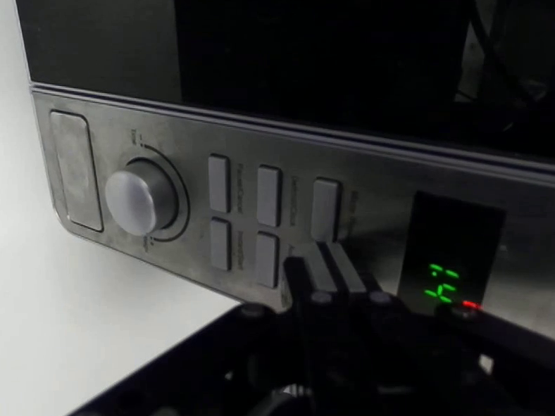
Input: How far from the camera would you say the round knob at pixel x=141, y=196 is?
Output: Close to 7.9 in.
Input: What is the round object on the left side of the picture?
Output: It is a silver control knob.
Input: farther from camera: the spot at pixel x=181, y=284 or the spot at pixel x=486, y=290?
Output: The spot at pixel x=181, y=284, by depth.
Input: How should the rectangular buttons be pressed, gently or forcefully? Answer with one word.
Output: Gently
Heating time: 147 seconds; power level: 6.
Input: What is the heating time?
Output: The heating time is 147 seconds.
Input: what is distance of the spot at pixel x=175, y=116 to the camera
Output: The spot at pixel x=175, y=116 sits about 7.5 in away.
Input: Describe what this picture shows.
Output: A dark gripper reaches toward the buttons on the silver control panel of a microwave, which appears tilted in the view.
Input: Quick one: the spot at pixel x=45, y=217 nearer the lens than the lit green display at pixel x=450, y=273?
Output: no
